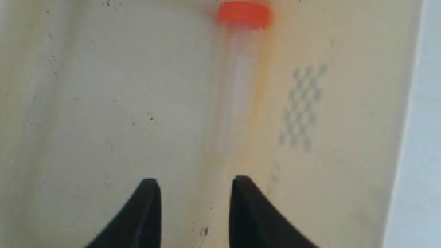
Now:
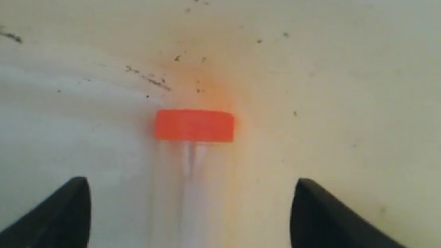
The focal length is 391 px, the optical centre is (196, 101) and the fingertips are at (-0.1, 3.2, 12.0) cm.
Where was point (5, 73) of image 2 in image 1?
out of view
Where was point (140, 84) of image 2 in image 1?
out of view
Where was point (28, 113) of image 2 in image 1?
[146, 3]
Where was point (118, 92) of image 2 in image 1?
out of view
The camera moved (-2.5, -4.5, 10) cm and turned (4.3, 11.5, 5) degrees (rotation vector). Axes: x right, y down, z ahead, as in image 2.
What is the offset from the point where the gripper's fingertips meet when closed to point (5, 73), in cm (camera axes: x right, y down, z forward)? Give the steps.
In image 1: out of view, so can't triangulate
Depth ≈ 14.6 cm
Right of the camera = (x − centre x) × depth / focal length = (5 − 196) × 14.6 / 391 = -7.1 cm
Down from the camera = (y − centre y) × depth / focal length = (73 − 101) × 14.6 / 391 = -1.0 cm
Offset = (right, down, depth) − fingertips = (-7.1, -1.0, 14.6) − (-0.1, 3.2, 12.0) = (-7.0, -4.2, 2.6) cm
If I closed now, would that point be between the fingertips? no
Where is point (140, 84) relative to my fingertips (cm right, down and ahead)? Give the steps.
In image 1: out of view, so can't triangulate
Depth ≈ 16.6 cm
Right of the camera = (x − centre x) × depth / focal length = (140 − 196) × 16.6 / 391 = -2.4 cm
Down from the camera = (y − centre y) × depth / focal length = (84 − 101) × 16.6 / 391 = -0.7 cm
Offset = (right, down, depth) − fingertips = (-2.4, -0.7, 16.6) − (-0.1, 3.2, 12.0) = (-2.3, -3.9, 4.6) cm
If I closed now, would that point be between the fingertips? no
